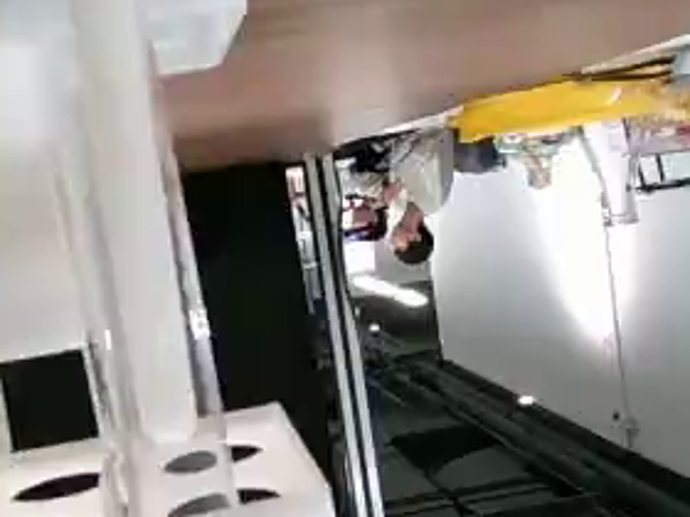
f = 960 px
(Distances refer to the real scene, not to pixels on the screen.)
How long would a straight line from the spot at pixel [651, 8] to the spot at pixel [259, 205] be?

108.7 cm.

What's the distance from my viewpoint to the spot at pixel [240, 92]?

41.1 cm.

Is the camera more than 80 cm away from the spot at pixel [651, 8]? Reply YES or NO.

NO.

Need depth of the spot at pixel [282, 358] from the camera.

144.5 cm.

